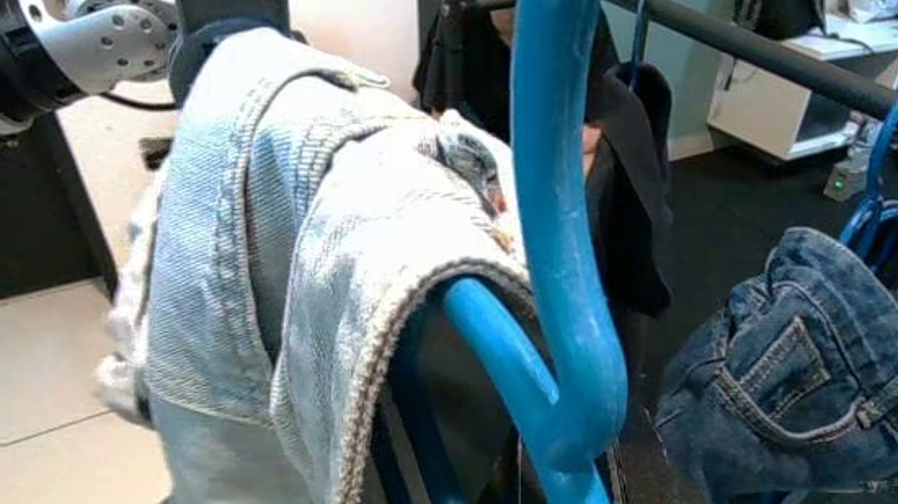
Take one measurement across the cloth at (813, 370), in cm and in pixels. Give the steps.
Real span ≈ 15.6 cm
Endpoints: (768, 259), (863, 490)
Span in the image = √((863 - 768)² + (490 - 259)²) = 250 px
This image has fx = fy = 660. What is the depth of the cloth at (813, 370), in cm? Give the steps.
Distance = focal length · real span / span in the image = 660 · 15.6 / 250 = 41.2 cm
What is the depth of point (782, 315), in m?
0.393
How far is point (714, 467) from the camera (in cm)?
43.8
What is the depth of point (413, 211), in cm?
10.7
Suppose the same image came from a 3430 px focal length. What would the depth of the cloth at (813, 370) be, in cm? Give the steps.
Distance = focal length · real span / span in the image = 3430 · 15.6 / 250 = 214.0 cm
